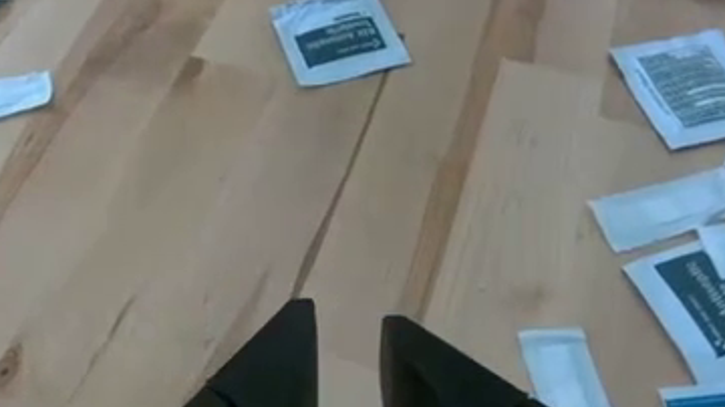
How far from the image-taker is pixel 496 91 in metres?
0.285

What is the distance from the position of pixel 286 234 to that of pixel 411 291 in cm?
5.0

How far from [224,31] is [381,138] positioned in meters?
0.093

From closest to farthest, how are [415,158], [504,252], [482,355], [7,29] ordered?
[482,355], [504,252], [415,158], [7,29]

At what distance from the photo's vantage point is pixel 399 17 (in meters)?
0.307

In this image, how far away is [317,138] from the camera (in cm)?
26.6

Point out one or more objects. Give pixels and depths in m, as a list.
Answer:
- table (139,222): 0.238 m

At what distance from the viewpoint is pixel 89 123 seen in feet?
0.863

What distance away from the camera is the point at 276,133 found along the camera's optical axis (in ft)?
0.871

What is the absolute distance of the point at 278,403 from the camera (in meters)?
0.072

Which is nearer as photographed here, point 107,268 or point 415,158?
point 107,268

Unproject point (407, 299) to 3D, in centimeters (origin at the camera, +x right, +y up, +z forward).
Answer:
(1.5, -3.3, 23.0)

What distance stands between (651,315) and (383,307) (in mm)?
91

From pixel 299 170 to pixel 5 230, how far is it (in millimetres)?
115

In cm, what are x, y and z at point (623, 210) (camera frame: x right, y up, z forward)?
(9.6, -0.3, 25.6)

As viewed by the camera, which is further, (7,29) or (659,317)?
(7,29)

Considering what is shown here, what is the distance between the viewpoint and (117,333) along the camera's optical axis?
0.703 feet

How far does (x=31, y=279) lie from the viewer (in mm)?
222
